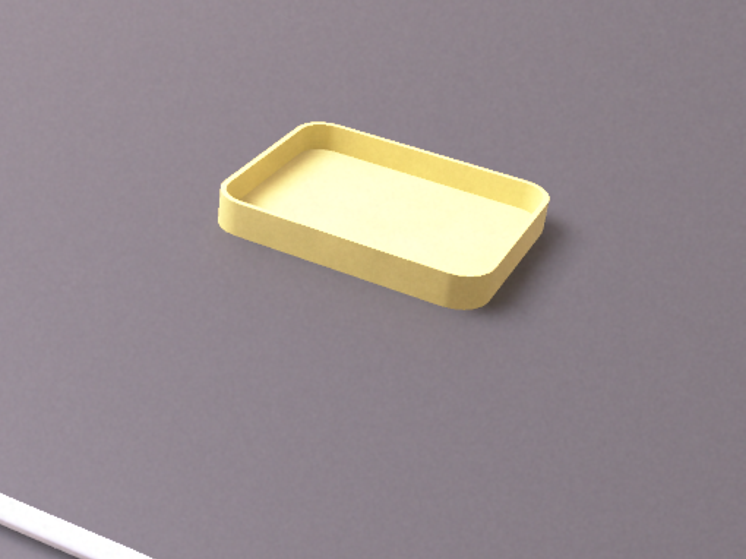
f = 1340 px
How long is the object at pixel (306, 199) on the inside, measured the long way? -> 95 mm
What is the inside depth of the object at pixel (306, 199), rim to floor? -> 11 mm
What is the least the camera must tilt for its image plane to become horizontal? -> 59°
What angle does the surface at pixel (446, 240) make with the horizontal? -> 0°
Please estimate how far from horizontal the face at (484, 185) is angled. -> 90°
